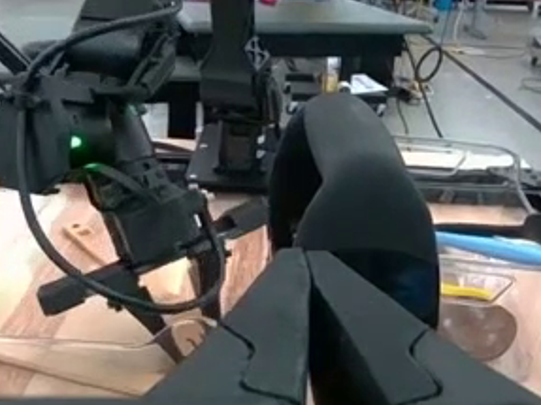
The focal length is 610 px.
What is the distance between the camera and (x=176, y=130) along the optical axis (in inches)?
44.29

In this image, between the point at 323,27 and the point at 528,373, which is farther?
the point at 323,27

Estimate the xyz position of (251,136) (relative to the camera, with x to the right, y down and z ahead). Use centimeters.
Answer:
(-2.3, -8.0, 73.4)

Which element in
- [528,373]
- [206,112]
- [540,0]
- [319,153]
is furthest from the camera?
[540,0]

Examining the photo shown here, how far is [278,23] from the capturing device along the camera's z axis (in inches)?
43.79

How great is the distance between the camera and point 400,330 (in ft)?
0.24

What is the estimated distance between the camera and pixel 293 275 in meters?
0.09

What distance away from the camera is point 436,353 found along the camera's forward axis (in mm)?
69

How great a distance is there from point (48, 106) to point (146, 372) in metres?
0.21

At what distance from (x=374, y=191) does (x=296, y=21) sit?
993 millimetres

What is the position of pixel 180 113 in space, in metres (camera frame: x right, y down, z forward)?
(-0.165, -0.161, 1.099)

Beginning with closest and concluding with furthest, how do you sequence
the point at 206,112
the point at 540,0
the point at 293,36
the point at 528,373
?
the point at 528,373
the point at 206,112
the point at 293,36
the point at 540,0

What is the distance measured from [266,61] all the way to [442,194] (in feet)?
0.87

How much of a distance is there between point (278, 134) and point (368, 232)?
590 mm

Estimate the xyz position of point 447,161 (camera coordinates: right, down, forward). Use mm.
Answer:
(240, -57, 840)

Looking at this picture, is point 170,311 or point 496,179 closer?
point 170,311

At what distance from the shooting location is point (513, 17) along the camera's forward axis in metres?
5.63

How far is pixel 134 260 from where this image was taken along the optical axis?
0.41m

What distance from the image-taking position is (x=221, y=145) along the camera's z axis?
744 mm

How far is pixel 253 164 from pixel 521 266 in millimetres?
374

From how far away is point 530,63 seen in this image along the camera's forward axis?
18.013 feet

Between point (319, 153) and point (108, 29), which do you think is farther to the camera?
point (108, 29)

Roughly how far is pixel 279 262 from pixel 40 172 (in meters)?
0.32
